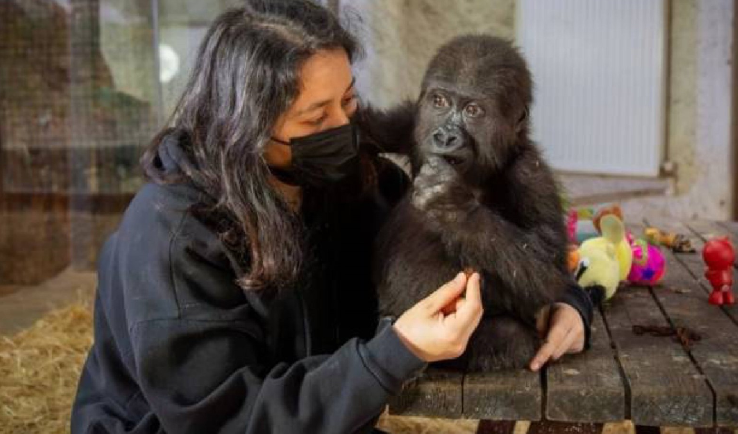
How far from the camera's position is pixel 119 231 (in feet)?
4.69

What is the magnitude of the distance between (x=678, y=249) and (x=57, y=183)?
2.92 meters

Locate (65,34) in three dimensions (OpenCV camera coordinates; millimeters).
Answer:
(-1408, -848, 4069)

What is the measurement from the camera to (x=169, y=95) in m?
3.95

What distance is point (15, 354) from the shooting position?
324cm

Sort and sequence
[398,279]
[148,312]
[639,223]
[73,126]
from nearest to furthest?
1. [148,312]
2. [398,279]
3. [639,223]
4. [73,126]

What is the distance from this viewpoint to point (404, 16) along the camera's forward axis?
4.56 meters

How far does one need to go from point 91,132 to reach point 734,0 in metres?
3.25

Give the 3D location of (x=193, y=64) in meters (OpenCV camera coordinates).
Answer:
(-0.30, -0.26, 1.48)

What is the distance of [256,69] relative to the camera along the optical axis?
135 cm

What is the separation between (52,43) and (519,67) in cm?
292

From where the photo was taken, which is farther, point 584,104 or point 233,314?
point 584,104

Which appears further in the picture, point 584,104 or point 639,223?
point 584,104

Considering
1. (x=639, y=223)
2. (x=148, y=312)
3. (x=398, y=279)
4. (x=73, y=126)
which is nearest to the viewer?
(x=148, y=312)

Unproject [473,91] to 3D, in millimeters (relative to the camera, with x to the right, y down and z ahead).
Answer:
(209, -250, 1759)

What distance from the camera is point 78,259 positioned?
13.9ft

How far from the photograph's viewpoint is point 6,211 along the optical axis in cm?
409

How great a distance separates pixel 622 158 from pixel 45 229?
301cm

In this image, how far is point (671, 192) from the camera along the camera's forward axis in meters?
4.73

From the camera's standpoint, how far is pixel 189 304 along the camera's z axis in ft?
4.14

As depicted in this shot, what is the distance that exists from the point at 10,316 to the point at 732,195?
3524mm

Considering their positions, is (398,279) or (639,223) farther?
(639,223)

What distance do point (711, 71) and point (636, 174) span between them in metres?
0.65
